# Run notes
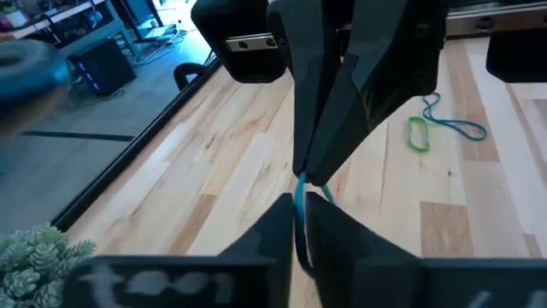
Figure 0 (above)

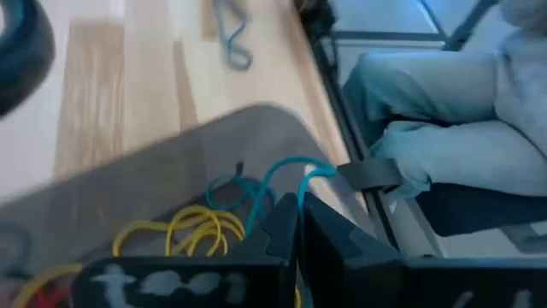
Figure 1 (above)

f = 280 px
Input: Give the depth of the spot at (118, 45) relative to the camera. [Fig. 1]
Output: The camera is 26.3 centimeters from the spot at (118, 45).
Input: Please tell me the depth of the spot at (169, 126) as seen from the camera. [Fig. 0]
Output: 59.4 centimeters or so.
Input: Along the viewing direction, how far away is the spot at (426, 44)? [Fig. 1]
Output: Close to 169.8 centimeters.
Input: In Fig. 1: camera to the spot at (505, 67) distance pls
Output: 55.7 centimeters from the camera.
